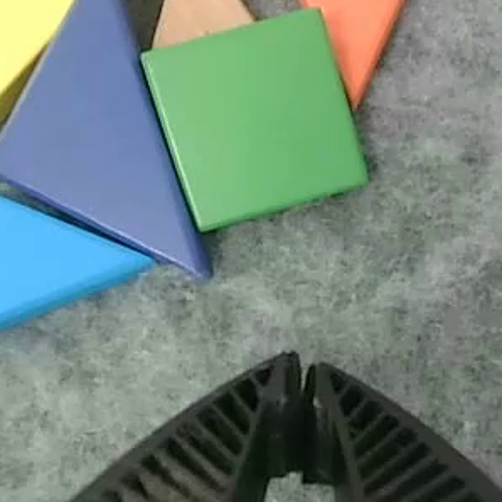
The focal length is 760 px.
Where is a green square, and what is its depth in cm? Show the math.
Position in the image: (253, 118)
Edges: (230, 29), (282, 209)
Size in pixels = sqrt((282 - 230)^2 + (209 - 29)^2) = 187 px
True size: about 3.6 cm
Distance from the camera = focal length * true size / size in pixels = 760 * 3.6 / 187 = 14.6 cm
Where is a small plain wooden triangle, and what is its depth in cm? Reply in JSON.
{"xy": [201, 5], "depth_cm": 15.5}
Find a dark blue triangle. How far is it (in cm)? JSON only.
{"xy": [98, 125], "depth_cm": 14.6}
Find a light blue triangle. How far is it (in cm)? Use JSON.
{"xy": [7, 270], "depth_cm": 13.8}
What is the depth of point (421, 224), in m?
0.15
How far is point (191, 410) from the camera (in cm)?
10.6
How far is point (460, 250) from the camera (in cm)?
15.2
